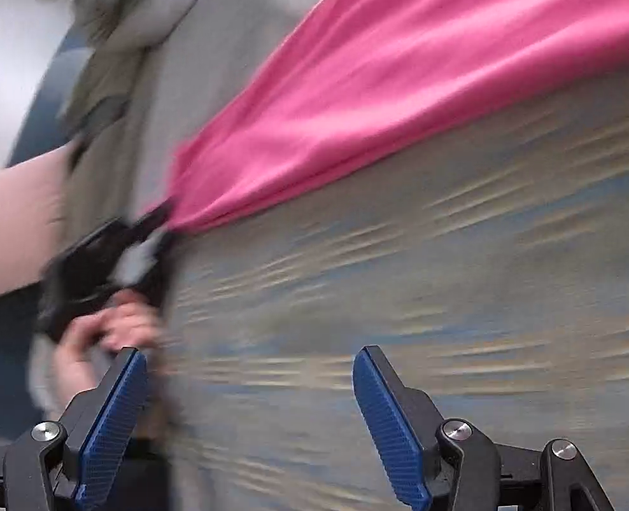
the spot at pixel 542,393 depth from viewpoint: 100mm
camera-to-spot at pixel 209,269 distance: 290mm
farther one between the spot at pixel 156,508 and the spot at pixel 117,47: the spot at pixel 117,47
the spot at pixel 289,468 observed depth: 174mm
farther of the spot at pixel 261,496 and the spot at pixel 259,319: the spot at pixel 259,319
